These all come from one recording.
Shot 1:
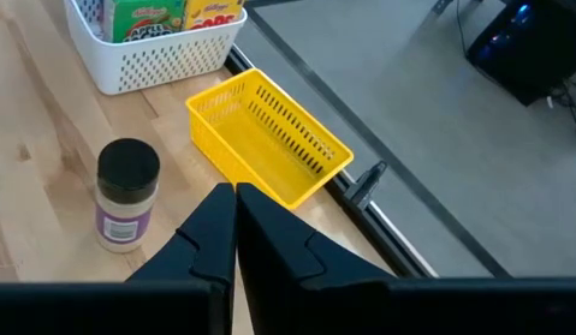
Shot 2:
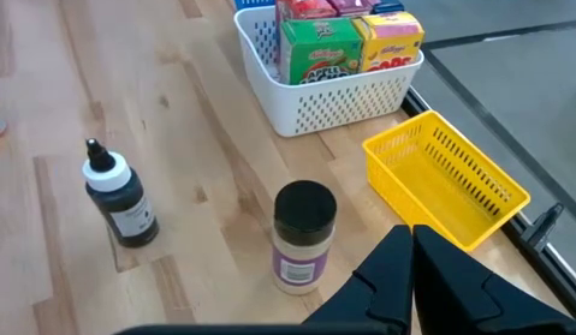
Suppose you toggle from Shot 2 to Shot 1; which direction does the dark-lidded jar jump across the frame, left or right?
left
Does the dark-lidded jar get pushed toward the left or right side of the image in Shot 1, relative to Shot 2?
left
